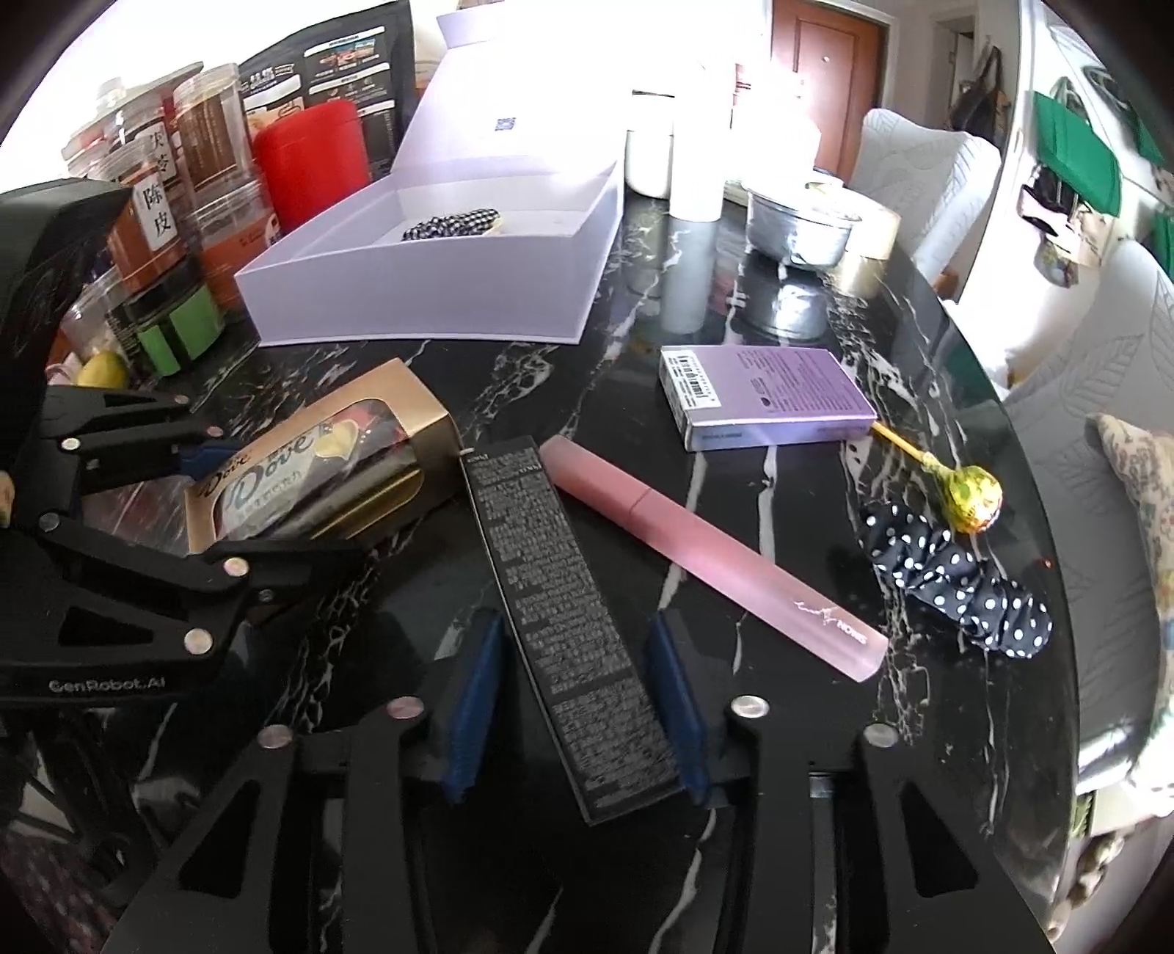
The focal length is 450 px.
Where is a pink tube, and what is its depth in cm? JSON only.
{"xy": [679, 534], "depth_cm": 13.5}
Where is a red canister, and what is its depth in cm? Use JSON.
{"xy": [312, 157], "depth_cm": 24.0}
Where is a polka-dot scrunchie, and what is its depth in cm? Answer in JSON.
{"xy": [931, 564], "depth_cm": 11.0}
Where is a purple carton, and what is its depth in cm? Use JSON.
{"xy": [731, 395], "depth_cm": 16.6}
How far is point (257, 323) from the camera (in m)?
0.227
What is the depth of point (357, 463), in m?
0.123
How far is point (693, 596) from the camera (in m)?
0.134
